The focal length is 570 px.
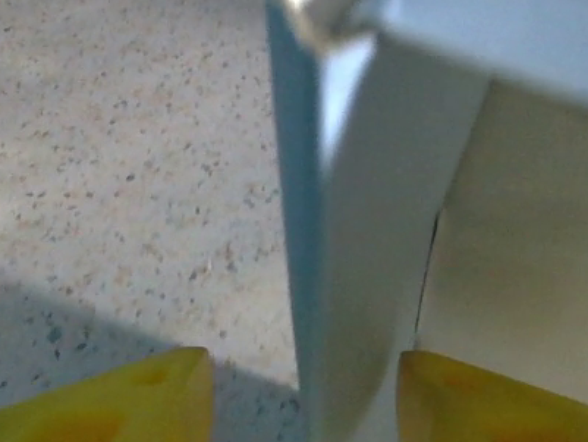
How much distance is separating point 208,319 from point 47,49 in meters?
0.173

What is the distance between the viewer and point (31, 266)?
0.184 m

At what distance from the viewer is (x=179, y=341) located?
0.540ft

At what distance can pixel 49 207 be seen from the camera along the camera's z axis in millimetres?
200

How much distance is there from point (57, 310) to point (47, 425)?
0.361ft

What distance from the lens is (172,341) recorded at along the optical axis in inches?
6.48

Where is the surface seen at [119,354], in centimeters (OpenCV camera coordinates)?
(-4.9, 3.7, 16.3)

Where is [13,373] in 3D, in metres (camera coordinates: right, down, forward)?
(-0.078, 0.042, 0.161)

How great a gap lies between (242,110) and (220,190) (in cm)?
4.3

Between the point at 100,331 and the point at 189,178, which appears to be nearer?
the point at 100,331

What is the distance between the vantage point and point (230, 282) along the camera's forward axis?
17.6 centimetres

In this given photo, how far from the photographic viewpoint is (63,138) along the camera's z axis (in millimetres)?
222

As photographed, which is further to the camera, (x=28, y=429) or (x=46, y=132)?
(x=46, y=132)

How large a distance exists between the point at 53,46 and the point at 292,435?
214 millimetres

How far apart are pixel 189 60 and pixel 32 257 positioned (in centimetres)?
11.2

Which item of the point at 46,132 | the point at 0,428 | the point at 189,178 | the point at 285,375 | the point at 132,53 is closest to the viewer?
the point at 0,428

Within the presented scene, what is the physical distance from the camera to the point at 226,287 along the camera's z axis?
175 mm

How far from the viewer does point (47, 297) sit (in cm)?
17.6

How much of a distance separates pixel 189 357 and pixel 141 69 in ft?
0.627

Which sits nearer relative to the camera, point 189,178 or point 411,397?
point 411,397

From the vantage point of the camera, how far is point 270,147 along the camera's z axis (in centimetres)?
21.2

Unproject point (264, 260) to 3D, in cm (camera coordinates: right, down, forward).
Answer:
(-0.9, 1.2, 18.0)

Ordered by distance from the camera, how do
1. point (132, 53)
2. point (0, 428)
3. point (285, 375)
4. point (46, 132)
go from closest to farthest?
point (0, 428), point (285, 375), point (46, 132), point (132, 53)
